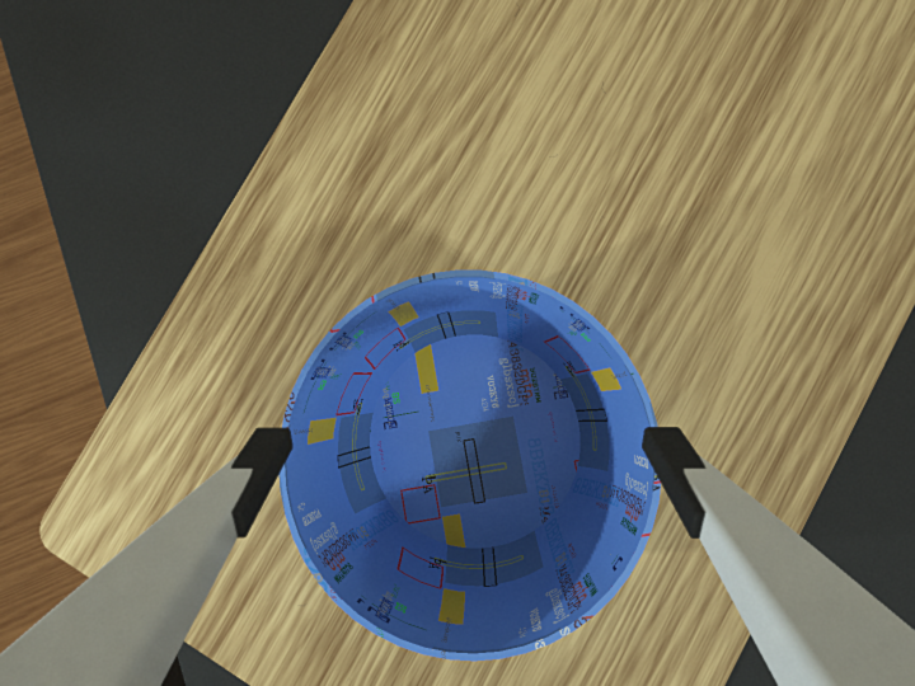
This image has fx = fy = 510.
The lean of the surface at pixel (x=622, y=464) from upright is 6°.
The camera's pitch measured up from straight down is 7°.
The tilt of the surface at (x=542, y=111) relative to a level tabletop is 0°.
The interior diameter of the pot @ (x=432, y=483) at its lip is 14.1 cm.
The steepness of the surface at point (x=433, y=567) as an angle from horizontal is 76°.
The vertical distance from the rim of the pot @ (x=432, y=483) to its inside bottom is 8.7 cm.
